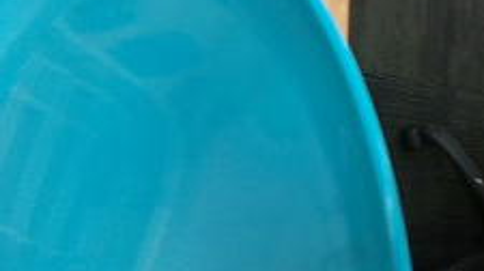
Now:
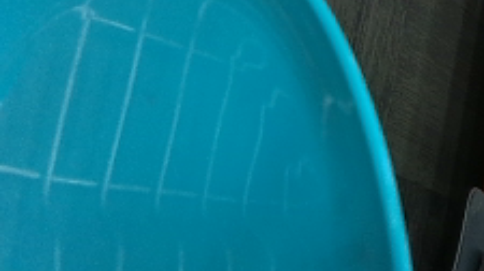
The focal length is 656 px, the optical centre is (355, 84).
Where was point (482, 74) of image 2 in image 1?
out of view
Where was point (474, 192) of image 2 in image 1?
out of view
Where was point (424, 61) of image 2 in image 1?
out of view
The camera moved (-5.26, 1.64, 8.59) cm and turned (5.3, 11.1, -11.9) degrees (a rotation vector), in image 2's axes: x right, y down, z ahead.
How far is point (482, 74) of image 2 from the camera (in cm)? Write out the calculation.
In image 1: out of view, so can't triangulate
Depth by eye ≈ 212.8 cm
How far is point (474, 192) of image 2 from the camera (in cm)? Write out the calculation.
In image 1: out of view, so can't triangulate
Depth by eye ≈ 120.3 cm
